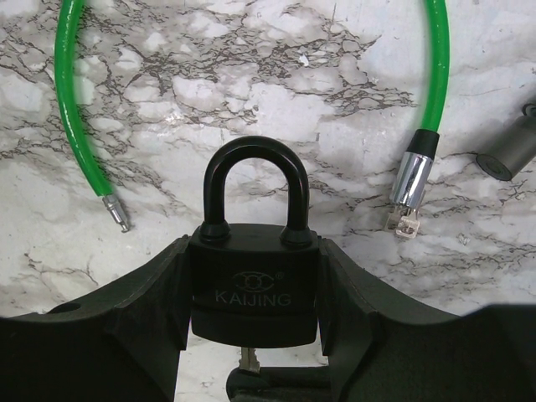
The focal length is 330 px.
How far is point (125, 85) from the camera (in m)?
0.249
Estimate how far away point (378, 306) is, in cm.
7.3
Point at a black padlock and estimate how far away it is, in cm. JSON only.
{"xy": [254, 270], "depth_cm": 12.7}
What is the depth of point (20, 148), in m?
0.259
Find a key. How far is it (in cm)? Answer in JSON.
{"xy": [248, 362], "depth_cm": 16.4}
